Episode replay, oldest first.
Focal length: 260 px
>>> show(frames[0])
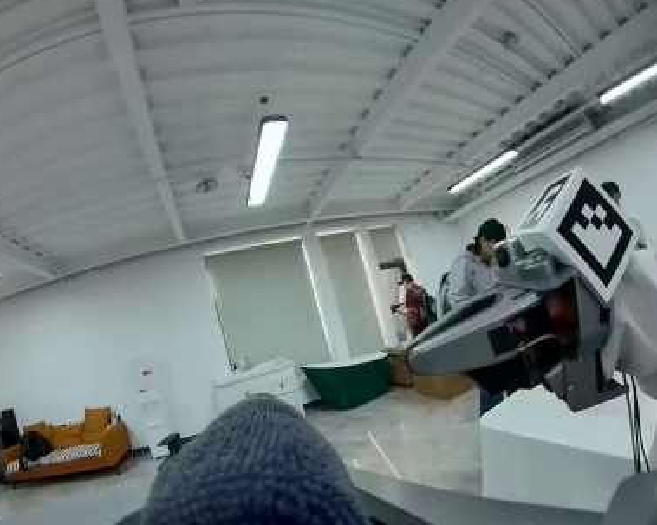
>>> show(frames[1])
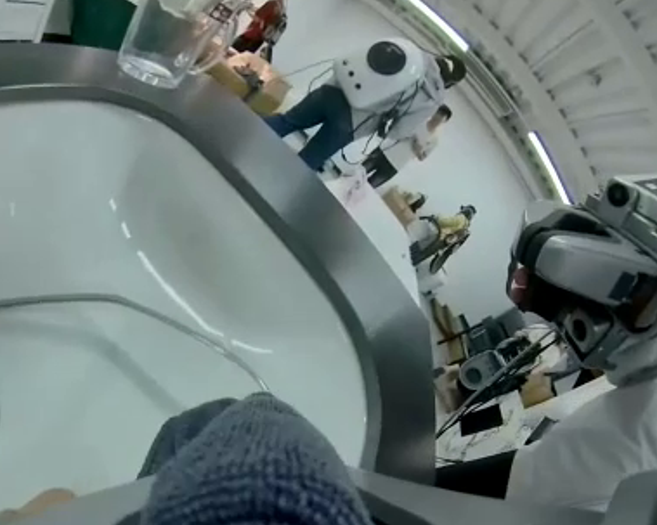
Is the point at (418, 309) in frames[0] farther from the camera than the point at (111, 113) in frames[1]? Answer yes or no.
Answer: Yes.
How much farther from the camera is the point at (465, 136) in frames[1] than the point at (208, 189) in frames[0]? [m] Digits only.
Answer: 2.00
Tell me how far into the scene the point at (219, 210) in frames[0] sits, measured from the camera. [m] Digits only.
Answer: 3.16
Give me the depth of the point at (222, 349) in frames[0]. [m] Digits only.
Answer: 3.11
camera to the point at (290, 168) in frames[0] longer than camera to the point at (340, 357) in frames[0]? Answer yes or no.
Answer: No.
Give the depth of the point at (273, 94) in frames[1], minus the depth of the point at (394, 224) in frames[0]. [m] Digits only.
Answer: -2.20
